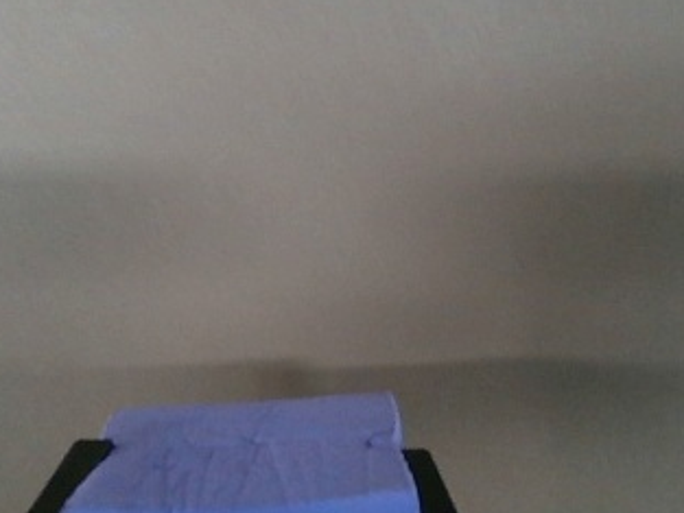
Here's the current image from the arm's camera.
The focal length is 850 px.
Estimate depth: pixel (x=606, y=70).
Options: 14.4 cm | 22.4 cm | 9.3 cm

22.4 cm

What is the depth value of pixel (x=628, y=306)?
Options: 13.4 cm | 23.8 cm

23.8 cm

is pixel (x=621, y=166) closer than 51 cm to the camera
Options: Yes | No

Yes

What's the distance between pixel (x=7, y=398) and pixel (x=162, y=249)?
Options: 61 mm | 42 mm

61 mm

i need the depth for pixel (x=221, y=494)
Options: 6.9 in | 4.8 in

4.8 in

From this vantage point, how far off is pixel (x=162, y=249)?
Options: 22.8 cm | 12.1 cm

22.8 cm

